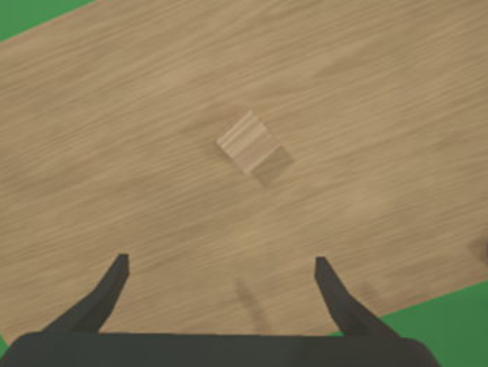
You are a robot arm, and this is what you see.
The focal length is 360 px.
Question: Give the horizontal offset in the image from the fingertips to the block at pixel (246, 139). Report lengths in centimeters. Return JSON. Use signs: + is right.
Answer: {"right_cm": 1.5}

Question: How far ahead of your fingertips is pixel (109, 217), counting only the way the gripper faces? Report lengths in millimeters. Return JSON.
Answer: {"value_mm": 113}

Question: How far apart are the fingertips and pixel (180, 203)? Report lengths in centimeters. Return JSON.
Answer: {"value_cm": 12.1}

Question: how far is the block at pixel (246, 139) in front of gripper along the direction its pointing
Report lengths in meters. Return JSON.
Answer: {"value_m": 0.086}

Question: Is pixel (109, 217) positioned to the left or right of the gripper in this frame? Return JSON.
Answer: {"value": "left"}

